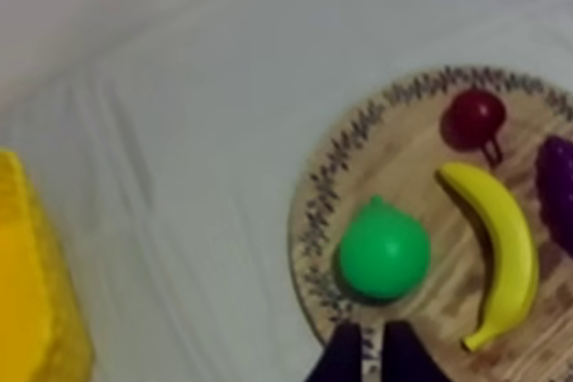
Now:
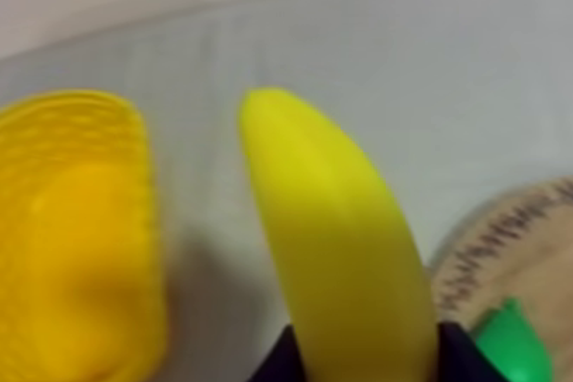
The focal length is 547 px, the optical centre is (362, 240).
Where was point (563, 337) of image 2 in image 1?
[439, 213]
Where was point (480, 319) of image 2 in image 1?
[350, 220]
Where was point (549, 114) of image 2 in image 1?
[359, 44]
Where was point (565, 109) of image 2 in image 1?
[371, 35]
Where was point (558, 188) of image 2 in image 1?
[385, 94]
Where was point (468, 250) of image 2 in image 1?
[320, 170]
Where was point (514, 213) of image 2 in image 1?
[352, 127]
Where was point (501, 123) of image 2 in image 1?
[319, 66]
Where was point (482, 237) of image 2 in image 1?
[329, 156]
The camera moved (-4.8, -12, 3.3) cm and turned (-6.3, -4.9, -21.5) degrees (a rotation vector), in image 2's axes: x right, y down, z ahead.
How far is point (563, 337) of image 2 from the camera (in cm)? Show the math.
Same point in image 1: (439, 213)
Lens distortion: too large to triangulate
Depth ≈ 42.6 cm
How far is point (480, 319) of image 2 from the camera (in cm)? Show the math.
Same point in image 1: (350, 220)
Lens distortion: small
Corrected for the turn = (350, 220) rotated by (6.3, 4.9, 21.5) degrees = (415, 166)
Parallax in y = 166 - 319 = -153 px
Pixels from centre = 166 - 240 = -74 px
Depth = (focal length × move down - pixels from centre × move ahead) / parallax = (547 × (-12) - (-74) × 3.3) / (-153) = (-6564 - (-244.2)) / (-153) = -6319.8 / (-153) = 41.3 cm
